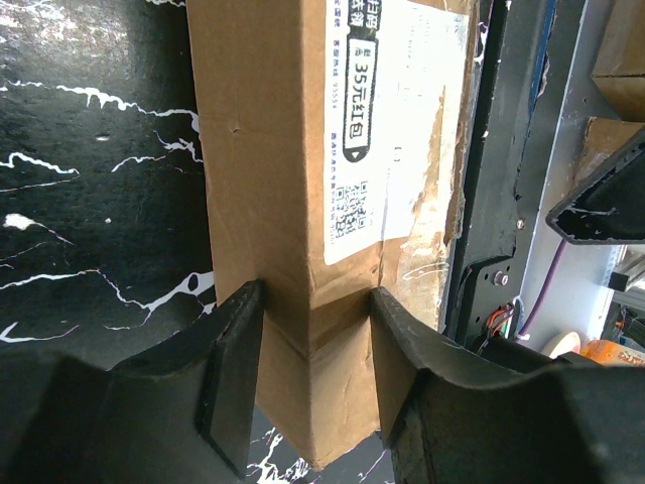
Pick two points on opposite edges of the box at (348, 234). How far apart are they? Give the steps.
Actual span ≈ 9.5 cm
Endpoints: (211, 234), (448, 234)
Apparent span = 448 − 211 = 237 px
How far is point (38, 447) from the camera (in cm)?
3.5
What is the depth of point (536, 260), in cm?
41.8
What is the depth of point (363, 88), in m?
0.111
